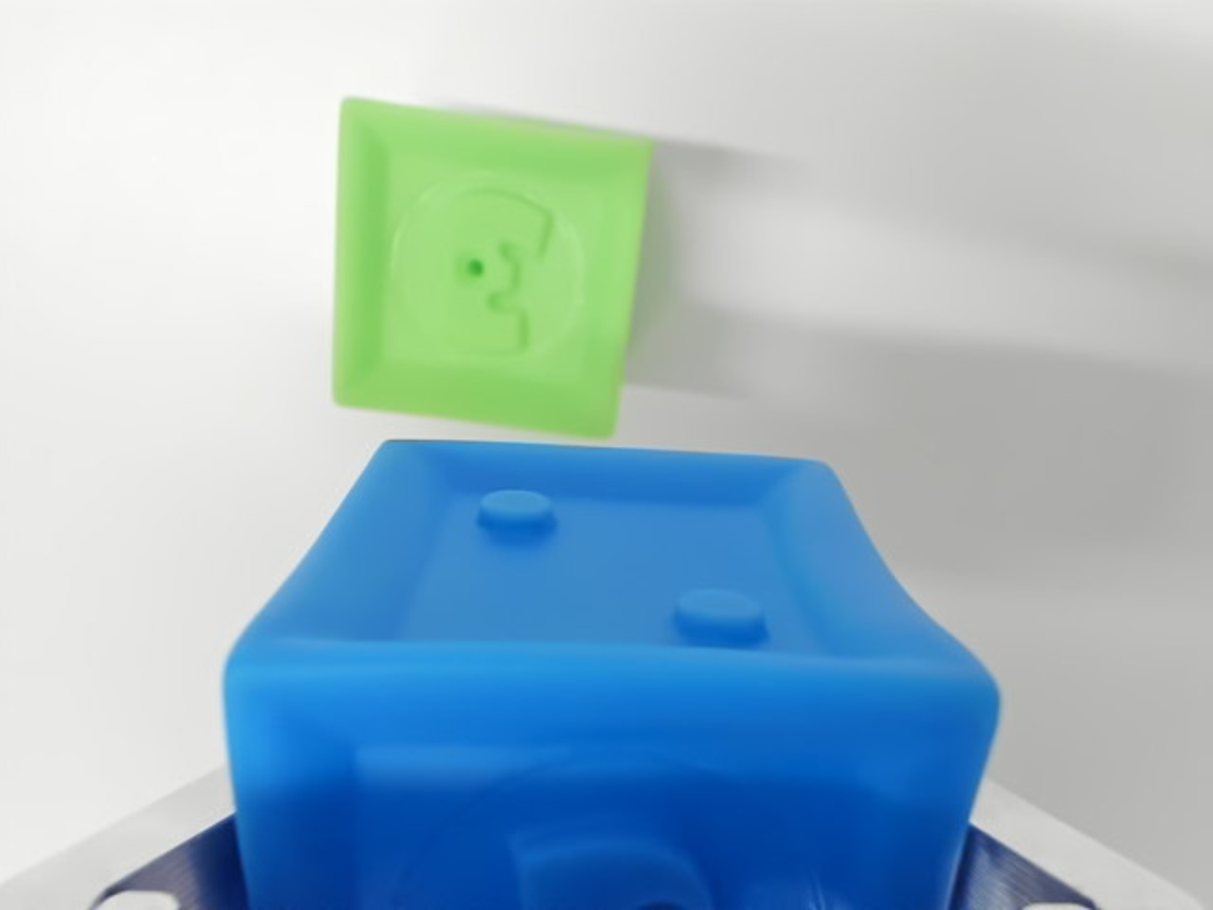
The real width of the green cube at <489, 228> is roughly 5.4 cm.
